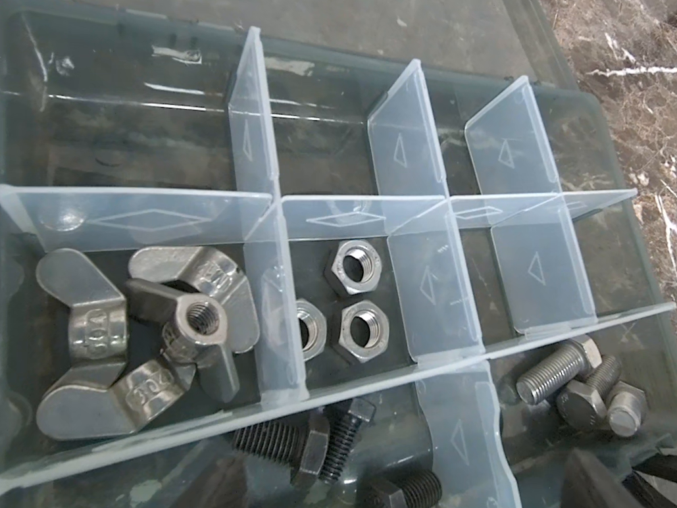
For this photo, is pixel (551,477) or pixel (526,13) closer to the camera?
pixel (551,477)
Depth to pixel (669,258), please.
32.9 centimeters
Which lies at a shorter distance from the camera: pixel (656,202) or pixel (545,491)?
pixel (545,491)
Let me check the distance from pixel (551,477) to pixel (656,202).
25.2 centimeters
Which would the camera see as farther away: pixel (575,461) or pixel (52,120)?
pixel (52,120)
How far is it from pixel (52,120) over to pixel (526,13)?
32.7 centimeters
